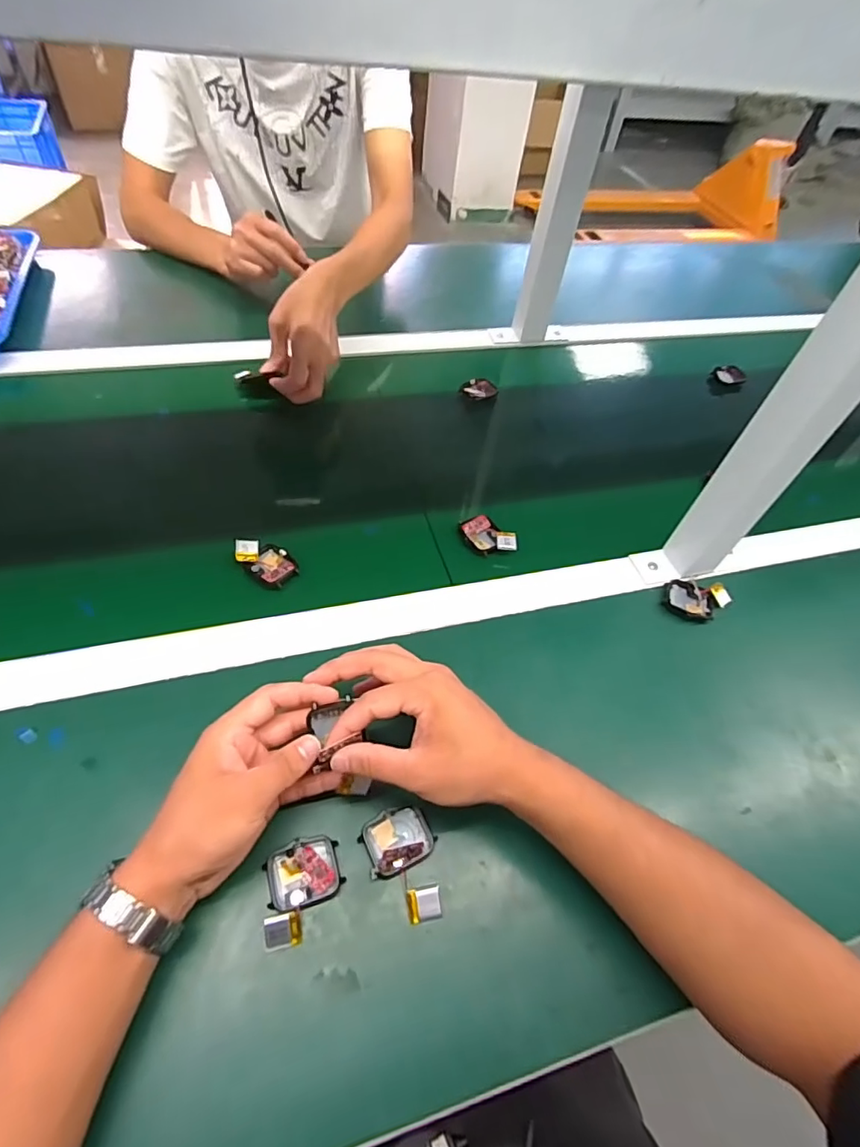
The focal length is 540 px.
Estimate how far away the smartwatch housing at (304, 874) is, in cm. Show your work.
Edges: (266, 880), (340, 869)
Physical size ≈ 4.9 cm
Size in pixels = √((340 - 266)² + (880 - 869)²) = 75 px
Depth = focal length · physical size / size in pixels = 540 · 4.9 / 75 = 35.3 cm
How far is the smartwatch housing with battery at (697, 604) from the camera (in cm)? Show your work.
Edges: (662, 593), (732, 602)
Physical size ≈ 6.7 cm
Size in pixels = √((732 - 662)² + (602 - 593)²) = 71 px
Depth = focal length · physical size / size in pixels = 540 · 6.7 / 71 = 51.0 cm
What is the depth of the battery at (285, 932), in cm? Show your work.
Edges: (283, 913), (283, 948)
Physical size ≈ 2.2 cm
Size in pixels = 948 - 913 = 35 px
Depth = focal length · physical size / size in pixels = 540 · 2.2 / 35 = 33.9 cm
